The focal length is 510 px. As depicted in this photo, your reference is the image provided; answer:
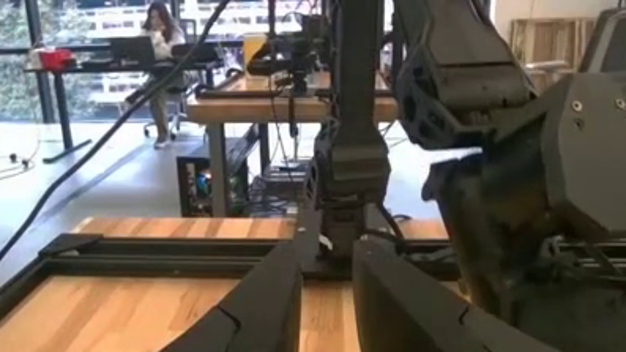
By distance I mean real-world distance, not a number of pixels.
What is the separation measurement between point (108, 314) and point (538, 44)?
4.415 metres

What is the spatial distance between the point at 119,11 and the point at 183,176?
8.852 ft

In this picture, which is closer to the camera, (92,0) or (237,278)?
(237,278)

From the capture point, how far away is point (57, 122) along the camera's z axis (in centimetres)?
453.0

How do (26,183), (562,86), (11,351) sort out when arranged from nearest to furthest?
(562,86) → (11,351) → (26,183)

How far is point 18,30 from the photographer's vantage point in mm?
4423

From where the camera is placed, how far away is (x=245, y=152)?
243.8 cm

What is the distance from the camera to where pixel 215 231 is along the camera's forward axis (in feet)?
2.383

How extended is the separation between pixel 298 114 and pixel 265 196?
98.2 cm

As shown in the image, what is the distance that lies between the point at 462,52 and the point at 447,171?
0.077 m

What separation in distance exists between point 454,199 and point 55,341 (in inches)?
15.89

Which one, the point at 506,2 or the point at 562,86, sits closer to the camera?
the point at 562,86

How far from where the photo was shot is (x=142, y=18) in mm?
4388

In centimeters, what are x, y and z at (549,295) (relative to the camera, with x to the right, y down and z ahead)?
(12.1, 6.1, 26.9)

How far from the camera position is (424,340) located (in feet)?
0.223

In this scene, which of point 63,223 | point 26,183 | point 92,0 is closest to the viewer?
point 63,223

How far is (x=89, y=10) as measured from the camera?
14.359 feet

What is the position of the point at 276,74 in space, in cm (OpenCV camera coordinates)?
(-14.6, -39.5, 199.0)

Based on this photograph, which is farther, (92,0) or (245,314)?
(92,0)

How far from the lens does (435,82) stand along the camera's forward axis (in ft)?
1.020

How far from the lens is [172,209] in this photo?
298.8 cm

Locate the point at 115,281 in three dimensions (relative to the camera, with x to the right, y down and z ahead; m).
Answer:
(-0.235, 0.125, 0.593)

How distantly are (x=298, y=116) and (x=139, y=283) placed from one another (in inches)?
47.69
